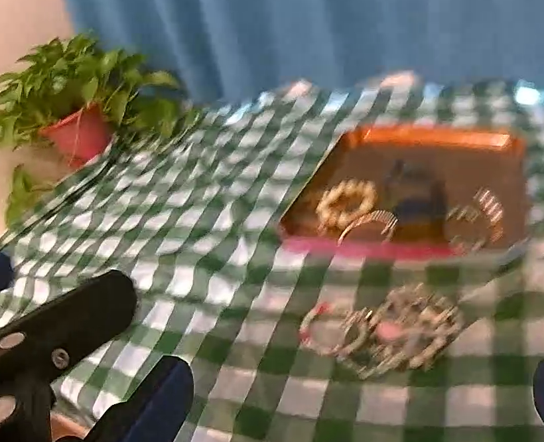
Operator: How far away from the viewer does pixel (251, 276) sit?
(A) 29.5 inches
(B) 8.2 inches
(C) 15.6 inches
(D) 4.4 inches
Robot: C
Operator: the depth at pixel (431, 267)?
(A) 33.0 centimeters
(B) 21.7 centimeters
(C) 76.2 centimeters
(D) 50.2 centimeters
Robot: A
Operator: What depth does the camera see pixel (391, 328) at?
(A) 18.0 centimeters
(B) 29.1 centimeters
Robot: B
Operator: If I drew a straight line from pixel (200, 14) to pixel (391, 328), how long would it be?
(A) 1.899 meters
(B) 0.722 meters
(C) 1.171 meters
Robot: B
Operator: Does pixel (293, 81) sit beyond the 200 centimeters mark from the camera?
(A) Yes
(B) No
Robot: B
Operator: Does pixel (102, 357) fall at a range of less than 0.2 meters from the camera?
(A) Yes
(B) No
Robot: B
